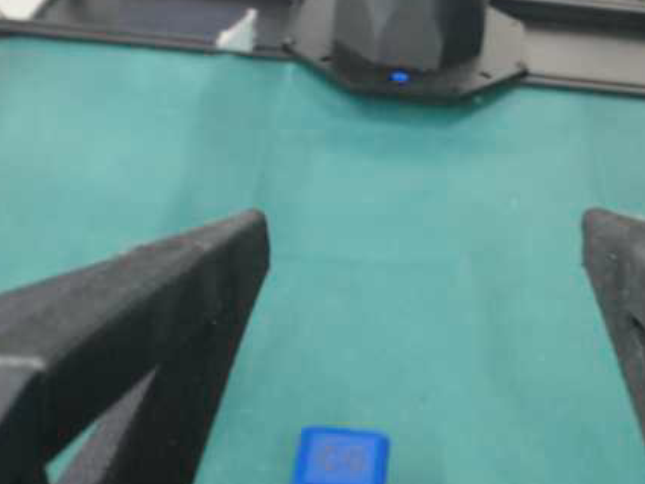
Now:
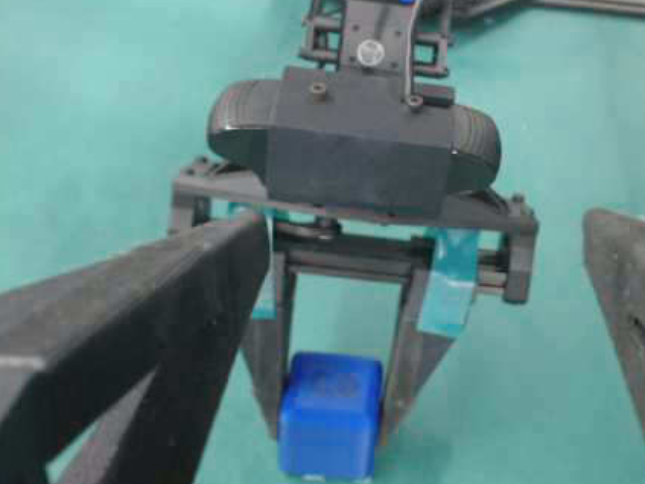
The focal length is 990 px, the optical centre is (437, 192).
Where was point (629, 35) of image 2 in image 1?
[613, 113]
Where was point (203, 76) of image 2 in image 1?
[202, 155]
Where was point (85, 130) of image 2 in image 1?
[89, 207]
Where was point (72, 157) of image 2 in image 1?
[75, 234]
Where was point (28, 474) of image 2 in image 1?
on the gripper
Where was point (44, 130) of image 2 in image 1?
[49, 208]
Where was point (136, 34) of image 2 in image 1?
[138, 115]
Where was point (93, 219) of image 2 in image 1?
hidden
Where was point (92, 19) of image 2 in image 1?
[96, 101]
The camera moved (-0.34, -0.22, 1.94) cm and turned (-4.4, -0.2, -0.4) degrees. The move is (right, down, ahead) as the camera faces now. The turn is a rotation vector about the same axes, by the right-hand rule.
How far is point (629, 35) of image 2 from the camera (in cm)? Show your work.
Same point in image 1: (613, 113)
Lens distortion: small
Corrected for the turn = (613, 113) rotated by (4.4, 0.2, 0.4) degrees = (619, 37)
Shift in x = 619 - 629 = -10 px
Pixels from centre = 619 - 437 = 182 px
Depth = (focal length · move right - pixels from centre · move ahead) / shift = (990 · (-0.34) - 182 · 1.94) / (-10) = (-336.6 - 353.08) / (-10) = -689.68 / (-10) = 69.0 cm
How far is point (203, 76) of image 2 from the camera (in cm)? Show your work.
Same point in image 1: (202, 155)
Lens distortion: small
Corrected for the turn = (202, 155) rotated by (4.4, 0.2, 0.4) degrees = (205, 77)
Shift in x = 205 - 203 = 2 px, too small to triangulate
Estimated depth ≈ 59.7 cm
